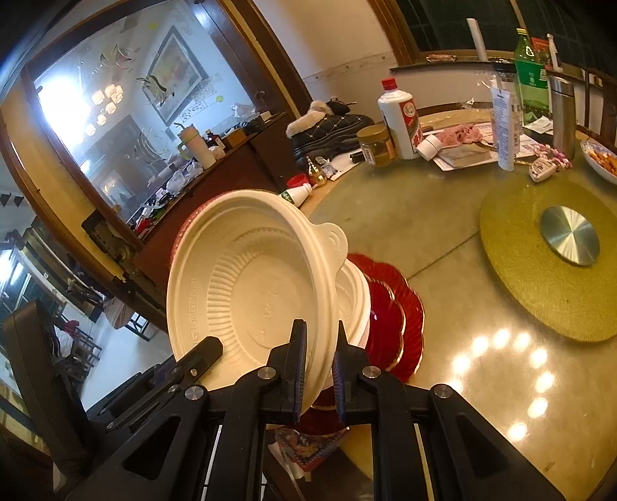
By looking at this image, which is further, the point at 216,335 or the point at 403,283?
the point at 403,283

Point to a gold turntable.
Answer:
(540, 266)

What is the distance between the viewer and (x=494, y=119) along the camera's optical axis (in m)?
0.286

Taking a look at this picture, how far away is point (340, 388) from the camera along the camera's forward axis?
7.6cm

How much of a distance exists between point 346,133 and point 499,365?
650mm

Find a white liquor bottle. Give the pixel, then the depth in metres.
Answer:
(399,116), 0.388 metres

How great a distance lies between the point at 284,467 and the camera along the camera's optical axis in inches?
7.36

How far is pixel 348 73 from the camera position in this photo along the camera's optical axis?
4.303 feet

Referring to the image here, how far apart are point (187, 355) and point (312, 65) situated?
203.9 cm

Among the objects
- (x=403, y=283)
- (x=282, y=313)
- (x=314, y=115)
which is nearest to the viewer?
(x=282, y=313)

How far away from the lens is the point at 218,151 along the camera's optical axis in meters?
1.100

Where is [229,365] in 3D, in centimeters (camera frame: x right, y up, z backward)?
(-6.6, -7.8, -16.5)

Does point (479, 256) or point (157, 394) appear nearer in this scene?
point (157, 394)

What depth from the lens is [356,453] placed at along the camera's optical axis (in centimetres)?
19.6

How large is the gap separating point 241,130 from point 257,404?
4.740ft

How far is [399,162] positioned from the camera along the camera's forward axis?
49.7cm

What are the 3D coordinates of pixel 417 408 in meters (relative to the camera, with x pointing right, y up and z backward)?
(0.035, -0.050, -0.065)

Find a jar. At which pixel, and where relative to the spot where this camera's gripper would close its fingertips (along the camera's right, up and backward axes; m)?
(376,145), offset (0.128, 0.287, -0.310)

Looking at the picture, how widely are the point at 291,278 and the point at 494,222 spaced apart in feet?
1.037

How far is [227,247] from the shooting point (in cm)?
17.0
